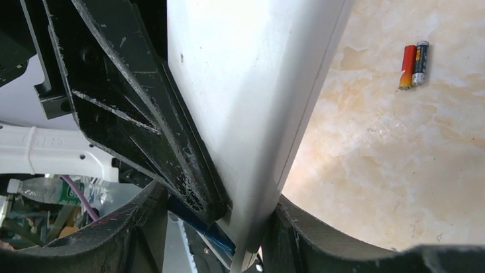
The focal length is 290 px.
Query: Could you estimate how far the red battery is from the fingertips of the gripper, in cm? Answer in a sentence.
Result: The fingertips are 25.4 centimetres from the red battery.
